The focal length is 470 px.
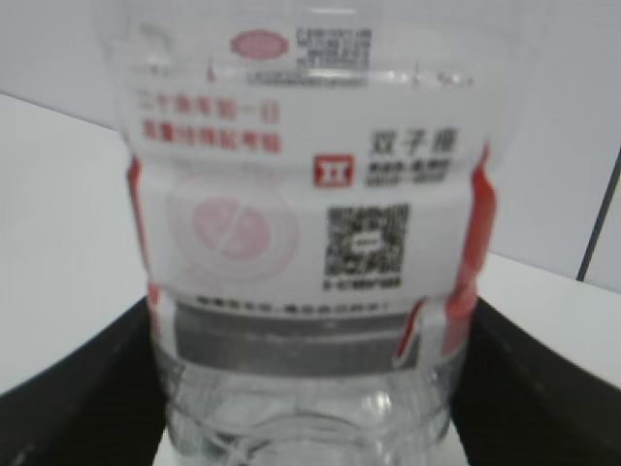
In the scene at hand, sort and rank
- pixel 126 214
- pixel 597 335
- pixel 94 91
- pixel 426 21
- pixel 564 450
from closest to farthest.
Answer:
pixel 564 450 → pixel 597 335 → pixel 426 21 → pixel 126 214 → pixel 94 91

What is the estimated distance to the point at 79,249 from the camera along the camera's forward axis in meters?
0.30

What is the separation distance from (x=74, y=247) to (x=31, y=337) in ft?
0.28

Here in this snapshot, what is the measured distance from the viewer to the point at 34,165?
1.394ft

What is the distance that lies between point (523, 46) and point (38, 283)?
29.3 centimetres

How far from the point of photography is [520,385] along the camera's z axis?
0.251ft

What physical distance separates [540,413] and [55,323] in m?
0.24

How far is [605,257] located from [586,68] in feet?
0.35

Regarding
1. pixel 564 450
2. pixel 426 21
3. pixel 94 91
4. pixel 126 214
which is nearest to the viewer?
pixel 564 450

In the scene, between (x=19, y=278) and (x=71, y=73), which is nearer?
(x=19, y=278)

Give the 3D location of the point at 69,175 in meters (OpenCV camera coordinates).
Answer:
(-0.206, -0.034, 0.407)

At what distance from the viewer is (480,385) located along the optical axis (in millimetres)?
93

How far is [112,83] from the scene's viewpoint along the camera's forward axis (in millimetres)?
477

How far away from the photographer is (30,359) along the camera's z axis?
0.715 feet

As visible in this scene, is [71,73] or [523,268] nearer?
[523,268]

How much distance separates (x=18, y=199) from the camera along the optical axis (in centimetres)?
36.3

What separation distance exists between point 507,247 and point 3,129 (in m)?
0.51

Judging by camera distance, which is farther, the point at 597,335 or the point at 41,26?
the point at 41,26

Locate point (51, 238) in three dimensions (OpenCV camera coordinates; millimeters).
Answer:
(-171, 15, 315)

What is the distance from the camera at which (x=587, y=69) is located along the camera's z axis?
0.24 meters

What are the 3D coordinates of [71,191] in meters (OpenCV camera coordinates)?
(-0.190, -0.018, 0.377)

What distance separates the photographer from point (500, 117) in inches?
10.68
